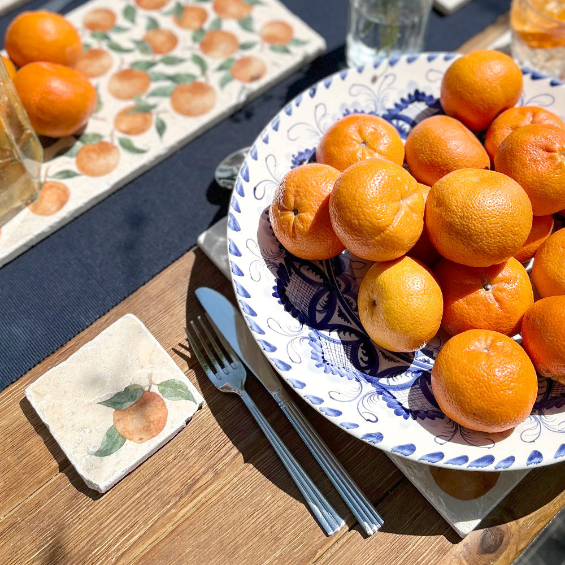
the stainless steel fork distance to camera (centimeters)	62.3
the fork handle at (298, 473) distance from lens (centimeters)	59.4
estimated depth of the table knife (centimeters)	61.2
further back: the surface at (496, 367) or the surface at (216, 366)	surface at (216, 366)
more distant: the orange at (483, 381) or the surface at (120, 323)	surface at (120, 323)
